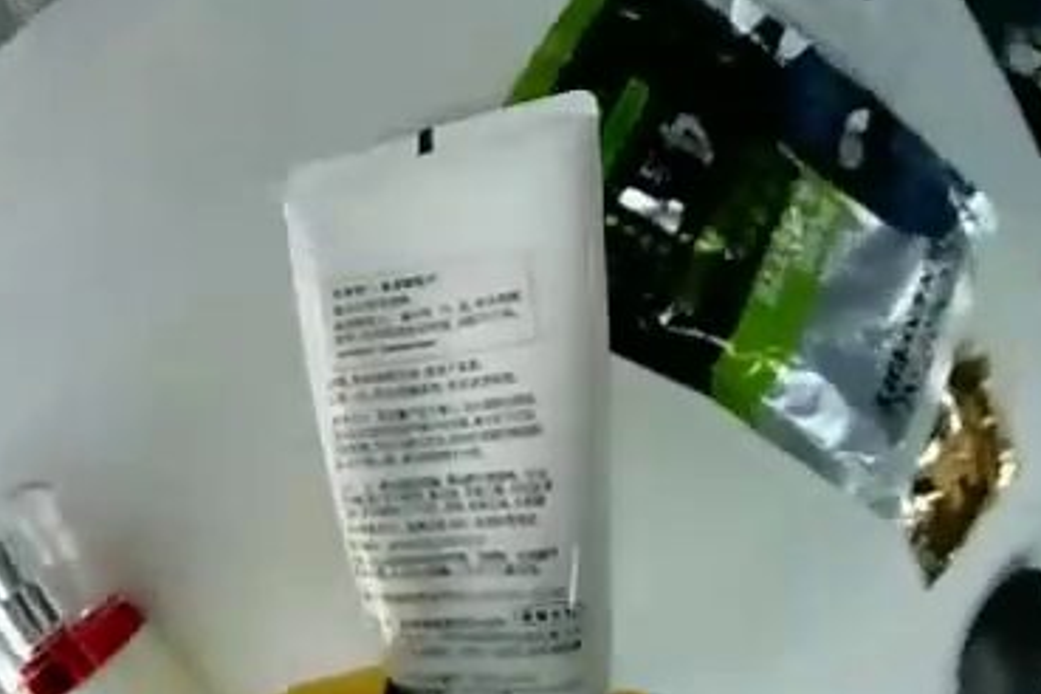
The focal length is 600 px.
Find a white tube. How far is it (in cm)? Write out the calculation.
Location: (449, 469)
Opposite edges: (336, 507), (607, 495)
Apparent size = √((607 - 336)² + (507 - 495)²) = 271 px
Physical size ≈ 4.3 cm
Depth = focal length × physical size / apparent size = 600 × 4.3 / 271 = 9.5 cm
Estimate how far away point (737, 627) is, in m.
0.158
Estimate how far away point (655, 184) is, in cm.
14.0
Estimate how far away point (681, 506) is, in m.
0.151
